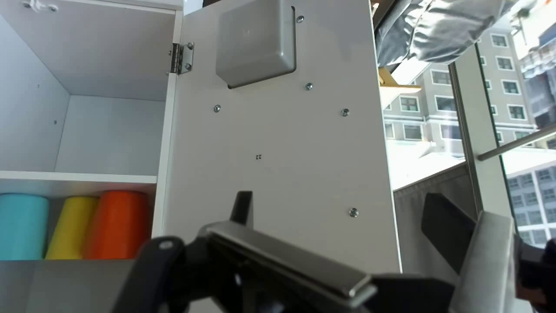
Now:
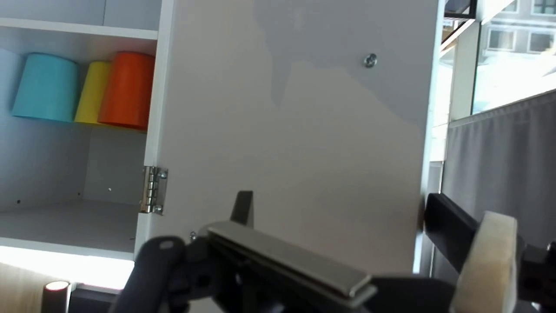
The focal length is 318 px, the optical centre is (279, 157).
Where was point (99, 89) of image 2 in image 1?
[79, 224]
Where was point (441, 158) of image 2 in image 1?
hidden
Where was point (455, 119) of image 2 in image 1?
hidden
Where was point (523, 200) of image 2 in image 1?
[430, 264]
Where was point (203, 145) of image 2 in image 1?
hidden
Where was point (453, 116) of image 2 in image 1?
hidden
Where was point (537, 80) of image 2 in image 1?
[416, 160]
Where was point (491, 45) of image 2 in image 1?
hidden
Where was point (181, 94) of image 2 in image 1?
[184, 229]
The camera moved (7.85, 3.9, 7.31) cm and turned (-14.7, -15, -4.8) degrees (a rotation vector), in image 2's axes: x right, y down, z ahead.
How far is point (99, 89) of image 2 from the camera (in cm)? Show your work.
Match in image 1: (79, 224)
Lens distortion: small
Corrected for the turn = (79, 224) rotated by (14.7, 15, 4.8) degrees = (182, 127)
Shift in x = 182 - 99 = 83 px
Pixels from centre = 182 - 279 = -97 px
Depth = (focal length · move right - pixels from centre · move ahead) / shift = (318 · 7.85 - (-97) · 7.31) / 83 = (2496.3 - (-709.07)) / 83 = 3205.37 / 83 = 38.6 cm
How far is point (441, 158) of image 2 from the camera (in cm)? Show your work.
Match in image 1: hidden, so can't triangulate
Depth by eye ≈ 245.1 cm
